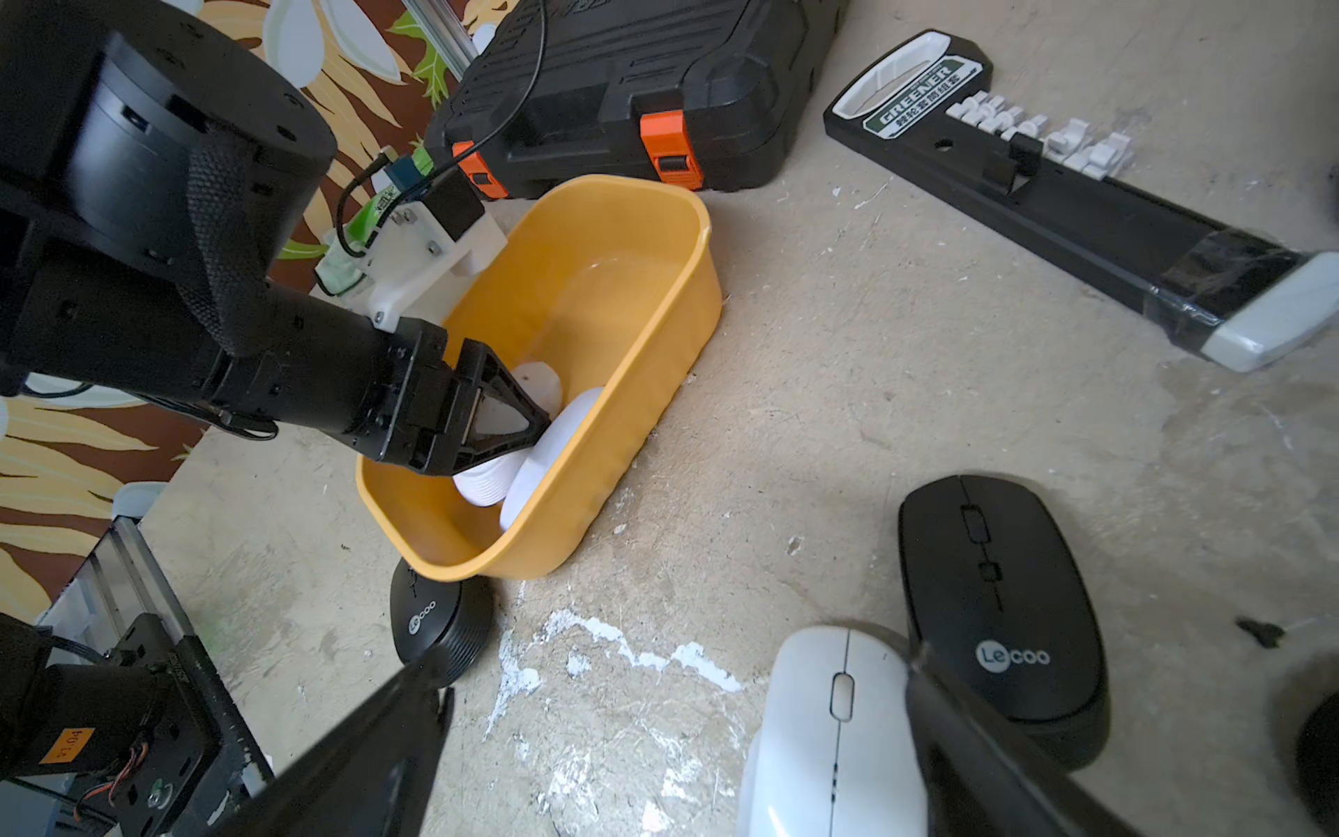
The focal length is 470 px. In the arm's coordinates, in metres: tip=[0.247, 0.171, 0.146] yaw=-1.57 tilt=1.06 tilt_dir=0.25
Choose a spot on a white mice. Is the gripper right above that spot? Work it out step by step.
White mice: pixel (830, 771)
Where the gripper would land: (783, 704)
Offset right in the picture ≈ 0.015 m
Offset up in the picture ≈ -0.019 m
Picture right, in the arm's axes = (cos(yaw), sin(yaw)) = (cos(-1.57), sin(-1.57)) = (0.001, -1.000)
Picture up, in the arm's axes = (-sin(yaw), cos(yaw)) = (1.000, 0.001)
Move = offset right × picture right + offset up × picture up = 0.015 × (0.001, -1.000) + (-0.019) × (1.000, 0.001) = (-0.019, -0.015) m
Goal = tip + move = (0.247, 0.171) + (-0.019, -0.015) = (0.228, 0.156) m
Length of the move = √((-0.019)² + (-0.015)²) = 0.024 m
Lined up (within 0.02 m)? 0.024 ≥ 0.02, so no
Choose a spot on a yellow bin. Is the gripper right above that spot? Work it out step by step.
Yellow bin: pixel (597, 298)
Where the gripper would land: (783, 704)
Offset right in the picture ≈ -0.115 m
Offset up in the picture ≈ 0.255 m
Picture right, in the arm's axes = (cos(yaw), sin(yaw)) = (cos(-1.57), sin(-1.57)) = (0.001, -1.000)
Picture up, in the arm's axes = (-sin(yaw), cos(yaw)) = (1.000, 0.001)
Move = offset right × picture right + offset up × picture up = -0.115 × (0.001, -1.000) + 0.255 × (1.000, 0.001) = (0.255, 0.115) m
Goal = tip + move = (0.247, 0.171) + (0.255, 0.115) = (0.502, 0.286) m
Length of the move = √(0.255² + 0.115²) = 0.280 m
Lined up (within 0.02 m)? 0.280 ≥ 0.02, so no
